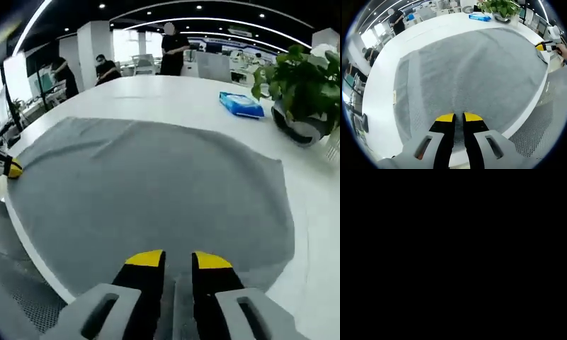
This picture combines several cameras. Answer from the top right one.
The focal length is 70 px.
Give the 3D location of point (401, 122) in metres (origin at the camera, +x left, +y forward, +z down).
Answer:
(0.131, 0.119, 0.094)

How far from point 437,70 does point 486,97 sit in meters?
0.13

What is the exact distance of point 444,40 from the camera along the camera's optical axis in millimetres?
249

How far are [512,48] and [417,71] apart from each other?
1.094ft

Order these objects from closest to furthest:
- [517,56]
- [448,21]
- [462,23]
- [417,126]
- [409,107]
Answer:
[417,126] < [409,107] < [517,56] < [462,23] < [448,21]

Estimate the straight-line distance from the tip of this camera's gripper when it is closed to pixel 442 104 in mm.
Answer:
29

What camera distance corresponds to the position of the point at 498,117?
110 mm

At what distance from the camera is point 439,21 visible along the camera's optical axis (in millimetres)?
461

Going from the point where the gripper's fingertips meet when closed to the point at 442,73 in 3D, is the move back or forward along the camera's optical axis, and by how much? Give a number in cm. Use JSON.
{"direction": "forward", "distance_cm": 4.6}

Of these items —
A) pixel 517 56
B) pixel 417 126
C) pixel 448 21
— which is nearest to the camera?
pixel 417 126

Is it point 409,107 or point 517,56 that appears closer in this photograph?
point 409,107

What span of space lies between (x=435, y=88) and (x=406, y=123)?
0.11 m

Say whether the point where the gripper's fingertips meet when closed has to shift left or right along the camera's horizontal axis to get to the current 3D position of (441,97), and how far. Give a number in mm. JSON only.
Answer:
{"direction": "left", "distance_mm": 28}

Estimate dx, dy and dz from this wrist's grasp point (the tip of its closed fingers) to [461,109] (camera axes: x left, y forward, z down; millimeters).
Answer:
(-9, 3, -2)

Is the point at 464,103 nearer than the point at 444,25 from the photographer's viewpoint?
Yes

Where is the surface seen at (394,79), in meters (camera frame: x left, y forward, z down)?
(0.209, 0.184, -0.008)

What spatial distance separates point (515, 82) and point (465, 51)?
0.16 meters

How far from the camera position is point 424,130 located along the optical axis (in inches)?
4.36

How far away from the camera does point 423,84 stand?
161 mm

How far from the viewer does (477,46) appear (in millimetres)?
210

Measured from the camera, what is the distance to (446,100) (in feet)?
0.45

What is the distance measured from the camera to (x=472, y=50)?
0.664ft

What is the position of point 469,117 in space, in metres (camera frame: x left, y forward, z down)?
(-0.017, 0.093, 0.048)

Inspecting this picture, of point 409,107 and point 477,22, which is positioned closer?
point 409,107

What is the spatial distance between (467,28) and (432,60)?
27.1cm

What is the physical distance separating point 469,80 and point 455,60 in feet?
0.22

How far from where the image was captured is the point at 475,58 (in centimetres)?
18.5
